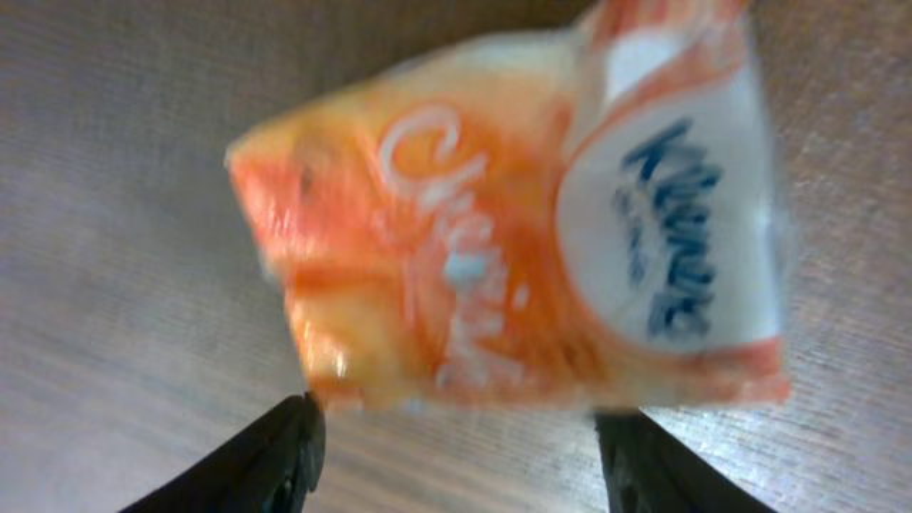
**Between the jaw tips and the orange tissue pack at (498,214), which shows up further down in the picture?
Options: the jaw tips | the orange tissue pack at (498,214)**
the jaw tips

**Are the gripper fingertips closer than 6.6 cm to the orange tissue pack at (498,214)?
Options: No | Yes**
Yes

